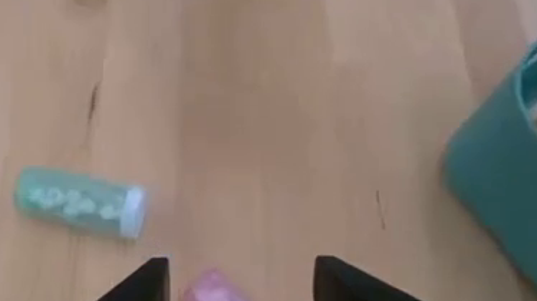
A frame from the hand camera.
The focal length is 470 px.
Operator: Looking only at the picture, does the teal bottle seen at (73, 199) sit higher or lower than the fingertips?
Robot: In the picture, the teal bottle seen at (73, 199) appears higher than the fingertips.
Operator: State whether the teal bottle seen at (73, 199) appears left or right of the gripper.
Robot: From what I can see, left.
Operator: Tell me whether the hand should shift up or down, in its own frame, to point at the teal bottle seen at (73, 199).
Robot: It's down.
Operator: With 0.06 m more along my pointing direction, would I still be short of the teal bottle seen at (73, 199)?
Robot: yes
